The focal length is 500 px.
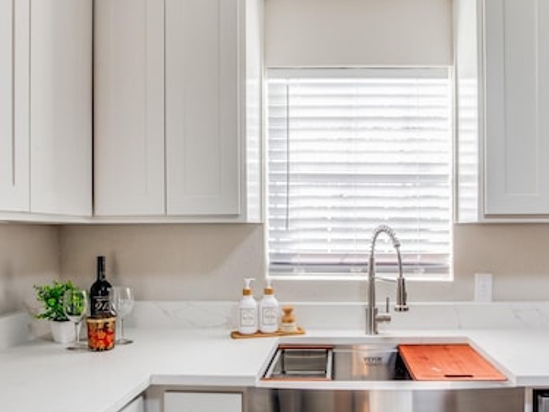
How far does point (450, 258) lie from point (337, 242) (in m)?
0.49

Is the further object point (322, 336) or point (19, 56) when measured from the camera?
point (322, 336)

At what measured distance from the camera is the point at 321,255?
85.7 inches

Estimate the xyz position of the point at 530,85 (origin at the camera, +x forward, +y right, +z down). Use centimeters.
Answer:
(174, 92, -43)

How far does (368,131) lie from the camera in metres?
2.18

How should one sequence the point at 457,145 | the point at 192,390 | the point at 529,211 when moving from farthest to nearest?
the point at 457,145 → the point at 529,211 → the point at 192,390

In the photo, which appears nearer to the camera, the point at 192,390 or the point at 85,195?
the point at 192,390

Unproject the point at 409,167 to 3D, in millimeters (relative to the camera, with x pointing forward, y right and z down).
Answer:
(2143, 588, -165)

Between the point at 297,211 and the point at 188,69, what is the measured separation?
0.73 meters

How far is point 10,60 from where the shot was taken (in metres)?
1.47

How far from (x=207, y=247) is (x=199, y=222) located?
1.00ft

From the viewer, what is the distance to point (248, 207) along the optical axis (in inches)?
74.9

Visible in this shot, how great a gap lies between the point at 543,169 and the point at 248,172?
42.3 inches

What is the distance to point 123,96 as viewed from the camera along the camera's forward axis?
6.30 feet

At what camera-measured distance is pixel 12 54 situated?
4.86ft

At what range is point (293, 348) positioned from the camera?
6.24ft

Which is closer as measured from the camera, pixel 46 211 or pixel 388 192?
pixel 46 211

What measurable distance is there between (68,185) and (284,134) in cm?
90

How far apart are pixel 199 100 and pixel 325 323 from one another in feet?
3.29

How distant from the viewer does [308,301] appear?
6.93ft

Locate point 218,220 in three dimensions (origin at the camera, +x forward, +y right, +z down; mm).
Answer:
(1882, -201, 57)

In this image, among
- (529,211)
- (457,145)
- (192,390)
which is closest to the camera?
(192,390)

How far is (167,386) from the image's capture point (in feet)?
4.82
